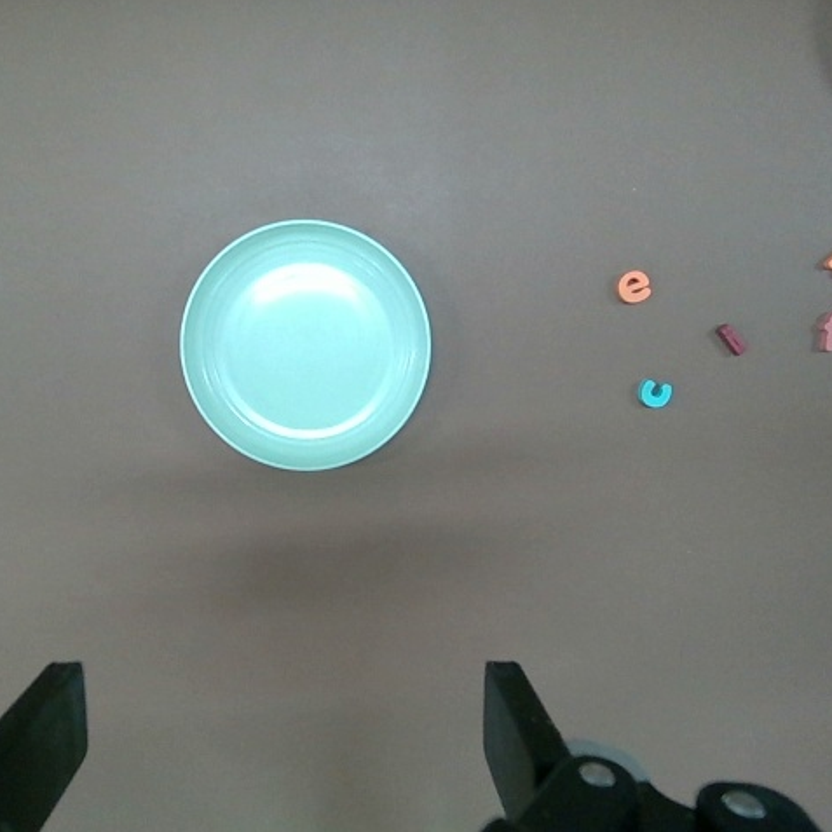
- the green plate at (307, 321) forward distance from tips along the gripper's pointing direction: 15.5 in
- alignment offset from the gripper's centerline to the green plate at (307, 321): left by 0.3 in, then up by 4.3 in
